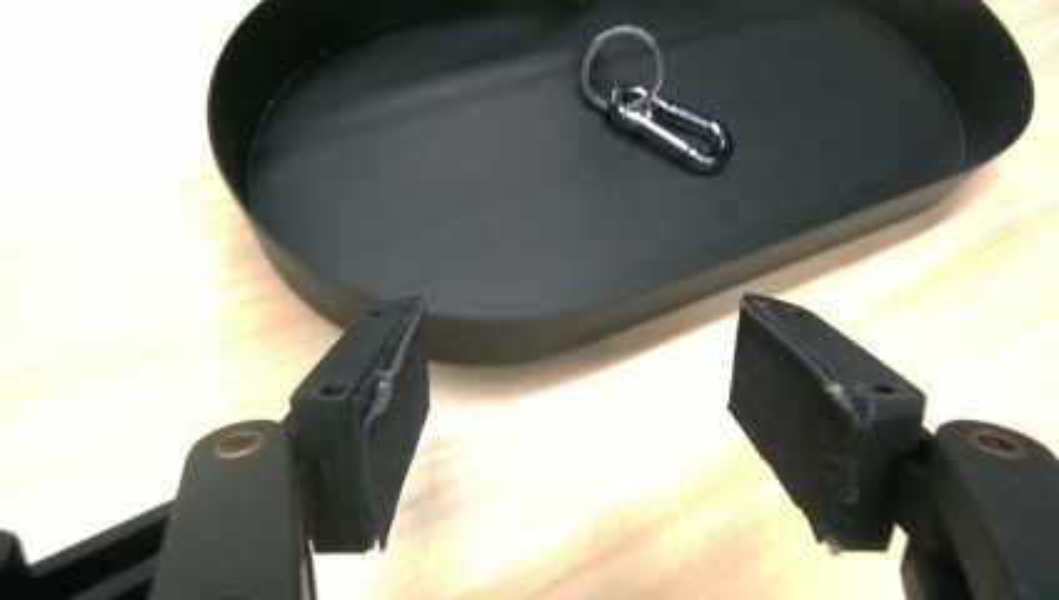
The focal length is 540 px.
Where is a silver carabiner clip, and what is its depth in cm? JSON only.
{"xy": [638, 108], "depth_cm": 19.9}
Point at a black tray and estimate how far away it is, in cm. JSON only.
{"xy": [428, 168], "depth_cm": 18.2}
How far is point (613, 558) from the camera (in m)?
0.14
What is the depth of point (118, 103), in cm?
18.0
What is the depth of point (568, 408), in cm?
15.1
